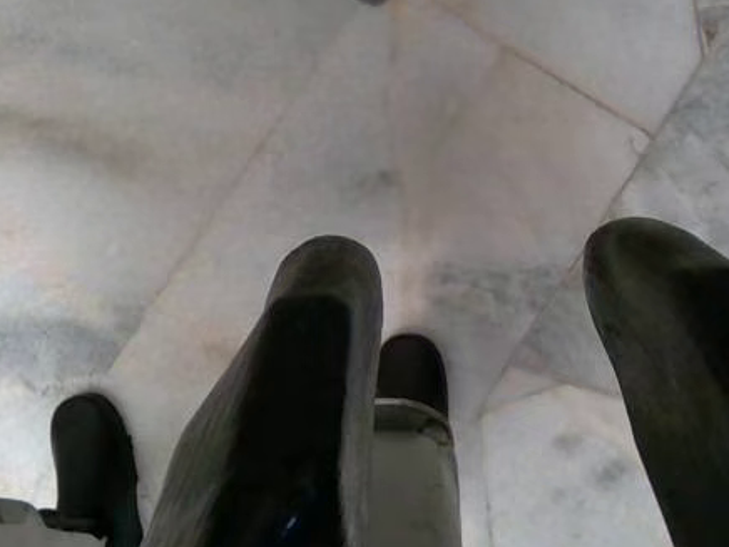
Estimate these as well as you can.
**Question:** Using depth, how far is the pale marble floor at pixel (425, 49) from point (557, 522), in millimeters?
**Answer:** Looks like 469 mm.

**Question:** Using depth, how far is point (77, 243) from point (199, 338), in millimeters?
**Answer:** Looks like 157 mm.

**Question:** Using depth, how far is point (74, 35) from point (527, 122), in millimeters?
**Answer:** Looks like 464 mm.

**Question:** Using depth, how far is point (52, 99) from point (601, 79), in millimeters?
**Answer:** Looks like 548 mm.

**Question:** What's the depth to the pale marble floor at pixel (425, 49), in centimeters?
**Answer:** It's roughly 64.8 cm from the lens.

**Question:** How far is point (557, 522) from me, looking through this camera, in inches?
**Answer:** About 25.2 in.

